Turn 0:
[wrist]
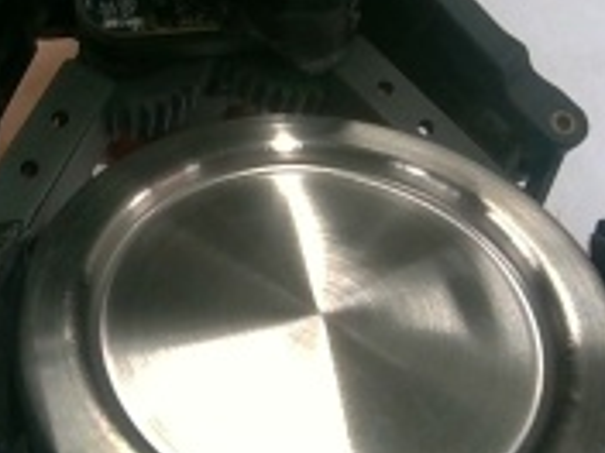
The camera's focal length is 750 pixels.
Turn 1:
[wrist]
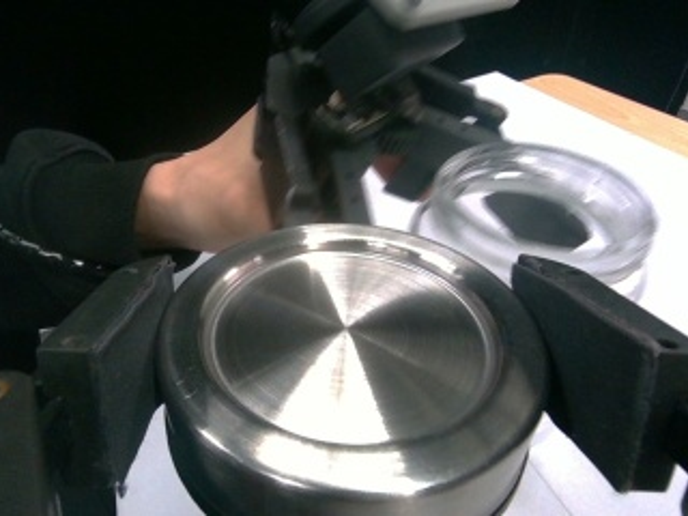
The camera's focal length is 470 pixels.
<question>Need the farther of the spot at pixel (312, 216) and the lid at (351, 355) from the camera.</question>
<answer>The spot at pixel (312, 216).</answer>
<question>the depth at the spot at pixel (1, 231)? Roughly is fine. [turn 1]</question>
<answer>22 centimetres.</answer>
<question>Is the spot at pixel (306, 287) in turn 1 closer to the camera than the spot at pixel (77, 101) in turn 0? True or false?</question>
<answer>True.</answer>
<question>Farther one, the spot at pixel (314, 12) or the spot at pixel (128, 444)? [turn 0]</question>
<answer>The spot at pixel (314, 12).</answer>
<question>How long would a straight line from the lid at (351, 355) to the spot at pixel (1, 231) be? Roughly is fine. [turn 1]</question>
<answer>23 centimetres.</answer>
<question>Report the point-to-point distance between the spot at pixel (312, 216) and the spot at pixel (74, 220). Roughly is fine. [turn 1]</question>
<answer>15 centimetres.</answer>
